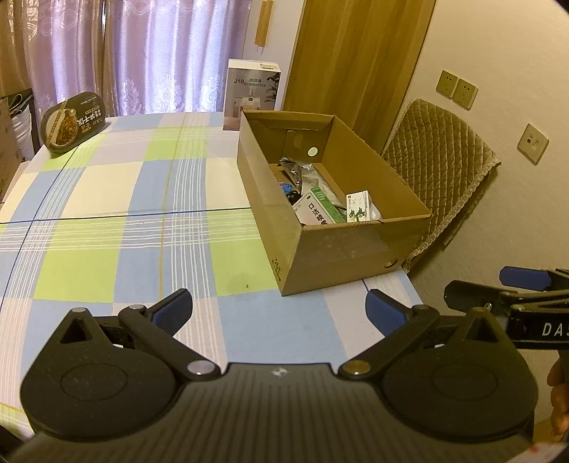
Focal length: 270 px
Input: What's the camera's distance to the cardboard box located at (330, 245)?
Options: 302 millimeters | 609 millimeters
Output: 302 millimeters
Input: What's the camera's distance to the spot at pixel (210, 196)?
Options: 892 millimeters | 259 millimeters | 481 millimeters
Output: 481 millimeters
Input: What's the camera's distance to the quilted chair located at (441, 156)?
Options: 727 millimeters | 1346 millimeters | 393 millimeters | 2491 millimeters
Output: 727 millimeters
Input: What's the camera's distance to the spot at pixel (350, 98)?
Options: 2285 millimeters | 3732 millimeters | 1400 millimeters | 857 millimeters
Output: 857 millimeters
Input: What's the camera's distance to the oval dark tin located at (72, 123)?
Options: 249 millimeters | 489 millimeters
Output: 489 millimeters
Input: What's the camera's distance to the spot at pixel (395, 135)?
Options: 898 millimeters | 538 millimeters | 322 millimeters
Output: 898 millimeters
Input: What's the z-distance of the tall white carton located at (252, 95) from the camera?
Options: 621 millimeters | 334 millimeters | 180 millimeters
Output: 621 millimeters
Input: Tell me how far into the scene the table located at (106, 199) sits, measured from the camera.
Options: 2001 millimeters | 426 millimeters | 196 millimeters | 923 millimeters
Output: 426 millimeters
